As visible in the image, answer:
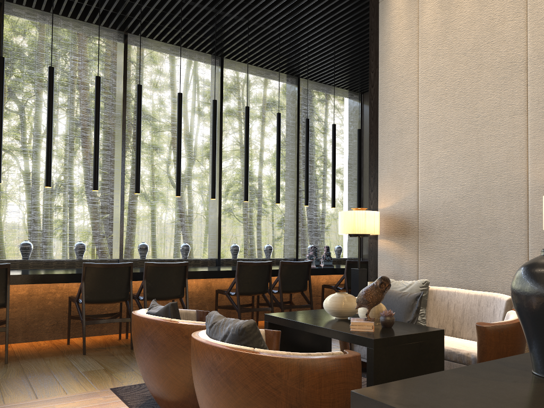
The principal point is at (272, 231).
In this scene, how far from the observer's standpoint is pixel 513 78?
135 inches

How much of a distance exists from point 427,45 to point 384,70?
0.50m

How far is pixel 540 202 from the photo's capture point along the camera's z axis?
10.7ft

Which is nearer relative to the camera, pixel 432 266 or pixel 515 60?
pixel 515 60

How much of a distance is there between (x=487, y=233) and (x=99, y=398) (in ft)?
9.84

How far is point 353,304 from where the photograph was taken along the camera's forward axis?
9.92ft

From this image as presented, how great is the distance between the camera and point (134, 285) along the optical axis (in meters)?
5.32

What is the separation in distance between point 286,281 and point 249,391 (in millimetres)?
3819

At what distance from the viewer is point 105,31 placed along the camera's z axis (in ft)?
21.1

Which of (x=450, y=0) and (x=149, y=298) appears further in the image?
(x=149, y=298)

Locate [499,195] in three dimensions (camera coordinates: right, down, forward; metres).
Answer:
(1.70, -0.27, 3.51)

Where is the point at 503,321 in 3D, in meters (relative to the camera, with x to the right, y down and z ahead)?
(1.38, 0.54, 2.80)

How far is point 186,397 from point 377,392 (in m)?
1.33

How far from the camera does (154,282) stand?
468 cm

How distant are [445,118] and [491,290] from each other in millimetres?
1447

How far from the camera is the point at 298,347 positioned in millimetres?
3378

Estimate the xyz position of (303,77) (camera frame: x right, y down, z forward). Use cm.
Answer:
(54, -268, 818)

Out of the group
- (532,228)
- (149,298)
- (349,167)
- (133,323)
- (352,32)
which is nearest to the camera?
(133,323)

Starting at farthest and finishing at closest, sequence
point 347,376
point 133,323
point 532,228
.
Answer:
point 532,228
point 133,323
point 347,376

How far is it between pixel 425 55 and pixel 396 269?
1908 mm

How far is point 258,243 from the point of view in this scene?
2297 cm

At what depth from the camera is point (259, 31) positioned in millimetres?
6457

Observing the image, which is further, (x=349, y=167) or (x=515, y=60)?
(x=349, y=167)
